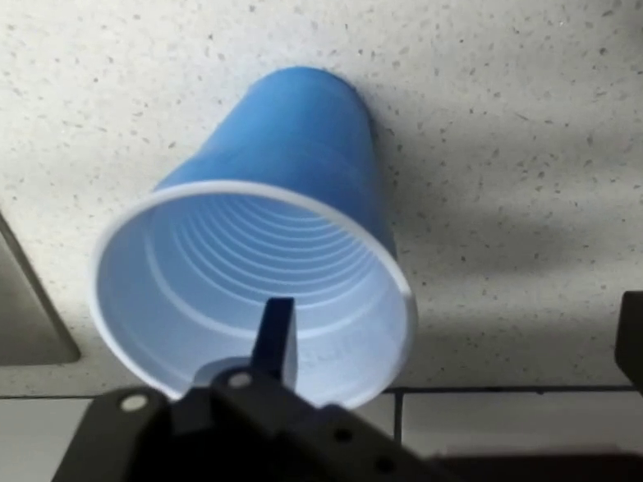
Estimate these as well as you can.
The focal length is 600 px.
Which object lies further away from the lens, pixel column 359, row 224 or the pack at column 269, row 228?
No pack in this image
Is the distance from the camera to pixel column 126, row 296 smaller than the distance from the camera to pixel column 537, row 346? Reply YES or NO.
YES
At which pixel can you see a blue cup, and how far away, in mm?
column 306, row 135, 180 millimeters
How far from the camera would you say pixel column 71, row 221 is (mm)? Leave out the unit.
315
